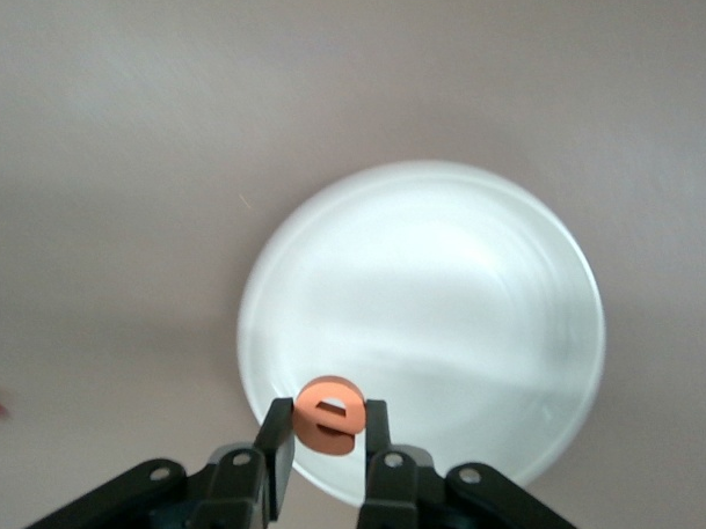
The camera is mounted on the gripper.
**Give a pixel on a beige plate, and its distance along the optical axis in mm.**
(422, 333), 262 mm

**The point at (109, 353) — depth? Measure in mm. Roughly is fine.**
Approximately 268 mm.

